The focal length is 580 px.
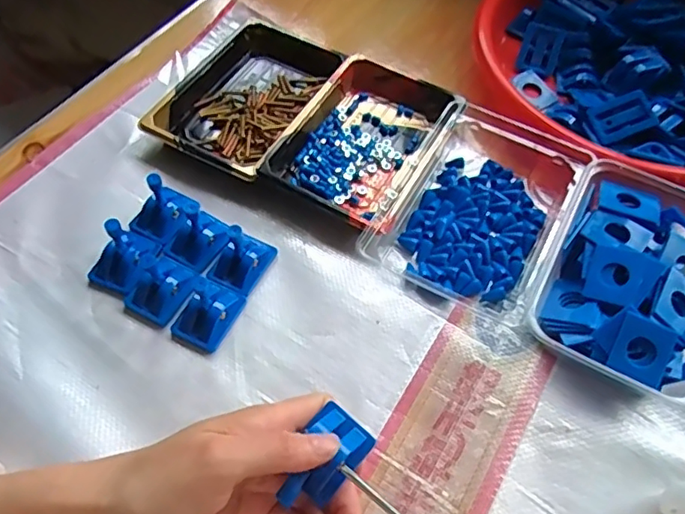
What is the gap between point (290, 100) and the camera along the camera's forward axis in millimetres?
507

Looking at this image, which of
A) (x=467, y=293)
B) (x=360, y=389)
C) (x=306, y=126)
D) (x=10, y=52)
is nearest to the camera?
(x=360, y=389)

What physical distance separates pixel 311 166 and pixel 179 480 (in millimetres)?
267

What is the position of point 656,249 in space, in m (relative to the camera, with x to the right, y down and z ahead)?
(0.217, -0.005, 0.402)

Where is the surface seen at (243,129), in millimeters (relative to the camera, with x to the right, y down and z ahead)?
(-81, -105, 481)

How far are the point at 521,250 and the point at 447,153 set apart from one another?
10.3 centimetres

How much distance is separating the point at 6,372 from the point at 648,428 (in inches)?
15.69

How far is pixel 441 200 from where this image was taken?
44.9cm

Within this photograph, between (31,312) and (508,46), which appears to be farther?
(508,46)

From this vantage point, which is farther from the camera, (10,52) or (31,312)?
(10,52)

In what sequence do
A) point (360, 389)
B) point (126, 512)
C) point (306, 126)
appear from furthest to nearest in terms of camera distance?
point (306, 126)
point (360, 389)
point (126, 512)

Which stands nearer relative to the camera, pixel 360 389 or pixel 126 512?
pixel 126 512

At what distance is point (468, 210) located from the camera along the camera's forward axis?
445 millimetres

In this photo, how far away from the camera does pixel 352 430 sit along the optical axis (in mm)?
308

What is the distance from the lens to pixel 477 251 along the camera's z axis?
1.389 feet

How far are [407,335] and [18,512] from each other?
0.238m

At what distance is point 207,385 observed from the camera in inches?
14.42

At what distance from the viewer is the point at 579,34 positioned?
53.8 cm

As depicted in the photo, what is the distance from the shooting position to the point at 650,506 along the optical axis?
1.097 feet

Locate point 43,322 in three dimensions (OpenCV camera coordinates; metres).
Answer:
(-0.198, 0.043, 0.386)

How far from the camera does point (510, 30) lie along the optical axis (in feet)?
1.847

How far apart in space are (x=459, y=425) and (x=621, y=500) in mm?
99

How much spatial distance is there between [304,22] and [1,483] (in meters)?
0.472
